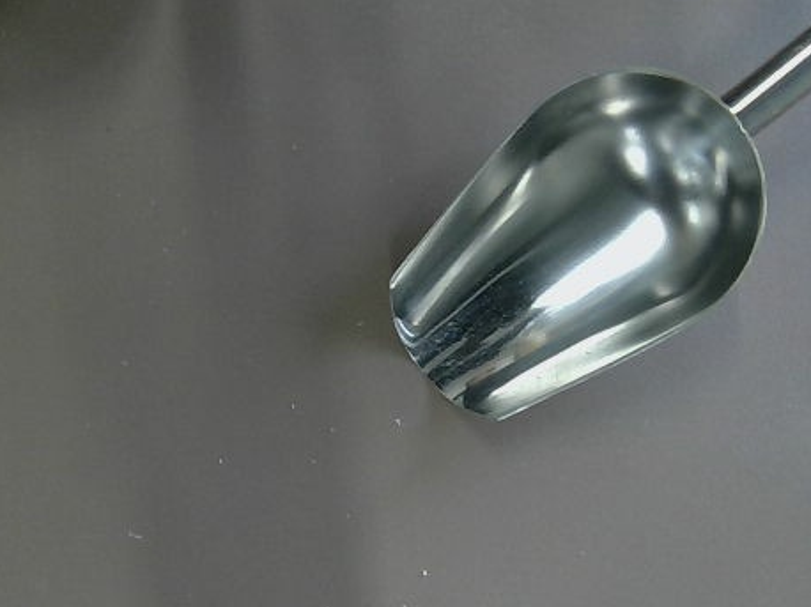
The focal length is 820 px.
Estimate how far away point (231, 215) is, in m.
0.335
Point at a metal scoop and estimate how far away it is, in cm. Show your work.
Location: (610, 223)
Opposite edges: (609, 73), (762, 226)
Apparent size = sqrt((762 - 609)^2 + (226 - 73)^2) = 216 px
Physical size ≈ 7.8 cm
Distance = focal length * physical size / apparent size = 820 * 7.8 / 216 = 29.6 cm
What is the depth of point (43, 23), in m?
0.337
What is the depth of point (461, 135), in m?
0.333
